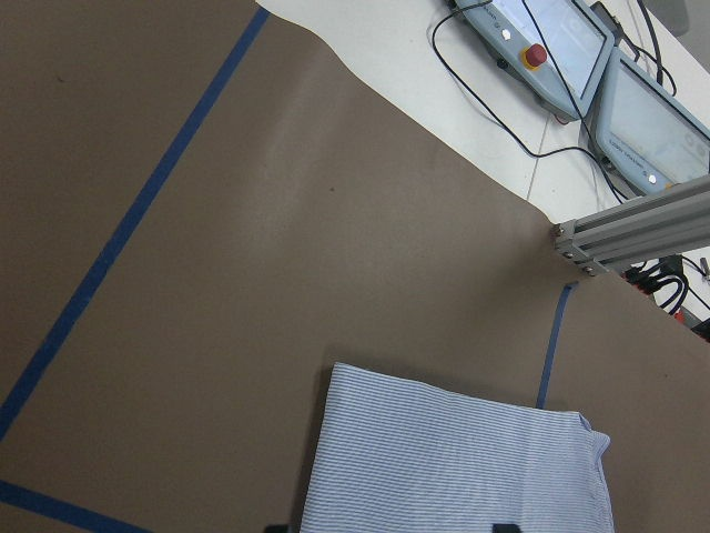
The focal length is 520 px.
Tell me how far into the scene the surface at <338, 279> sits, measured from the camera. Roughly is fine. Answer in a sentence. The surface at <338, 279> sits 42 cm from the camera.
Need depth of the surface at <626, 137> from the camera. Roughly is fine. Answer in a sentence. The depth of the surface at <626, 137> is 81 cm.
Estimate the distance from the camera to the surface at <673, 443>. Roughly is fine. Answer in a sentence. As far as I can tell, the surface at <673, 443> is 59 cm from the camera.
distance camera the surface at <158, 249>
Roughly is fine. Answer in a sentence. From the viewpoint of this photo, the surface at <158, 249> is 36 cm away.
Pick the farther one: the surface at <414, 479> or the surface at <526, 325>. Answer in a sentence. Given the surface at <414, 479> and the surface at <526, 325>, the farther one from the lens is the surface at <526, 325>.
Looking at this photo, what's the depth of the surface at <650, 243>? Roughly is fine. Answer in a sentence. The image puts the surface at <650, 243> at a depth of 49 cm.
